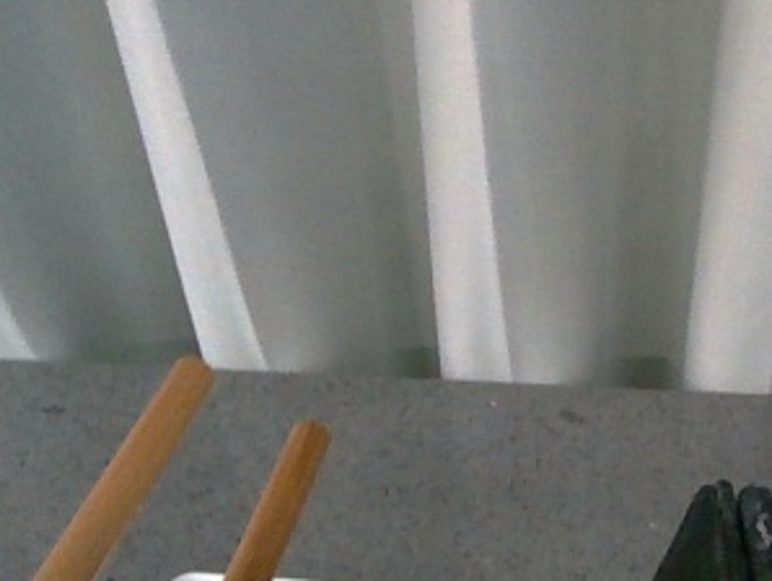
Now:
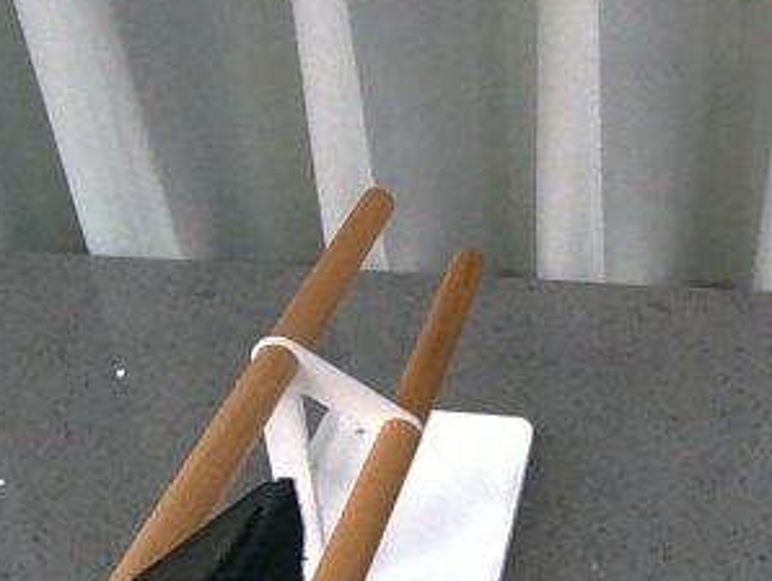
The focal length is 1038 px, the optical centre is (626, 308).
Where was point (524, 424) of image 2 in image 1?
out of view
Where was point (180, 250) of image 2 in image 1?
[30, 350]
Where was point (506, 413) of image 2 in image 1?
[378, 579]
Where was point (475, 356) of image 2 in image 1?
[354, 491]
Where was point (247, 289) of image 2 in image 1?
[104, 399]
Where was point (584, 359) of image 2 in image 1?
[479, 490]
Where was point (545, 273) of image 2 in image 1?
[447, 370]
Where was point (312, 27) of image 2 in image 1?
[148, 116]
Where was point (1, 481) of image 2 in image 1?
out of view
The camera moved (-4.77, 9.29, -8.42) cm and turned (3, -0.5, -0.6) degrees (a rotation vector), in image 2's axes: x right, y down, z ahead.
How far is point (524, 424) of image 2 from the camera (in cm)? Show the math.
Same point in image 1: out of view, so can't triangulate
Depth ≈ 55.0 cm
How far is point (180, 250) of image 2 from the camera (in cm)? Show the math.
Same point in image 1: (30, 350)
Lens distortion: small
Corrected for the turn = (30, 350) rotated by (-3, 0.5, 0.6) degrees = (39, 398)
Disparity in y = 398 - 250 = 148 px
Pixels from centre = 398 - 308 = 90 px
Depth = (focal length · move down - pixels from centre · move ahead) / disparity = (1038 · 9.29 - 90 · (-8.42)) / 148 = (9643.02 - (-757.8)) / 148 = 10400.82 / 148 = 70.3 cm
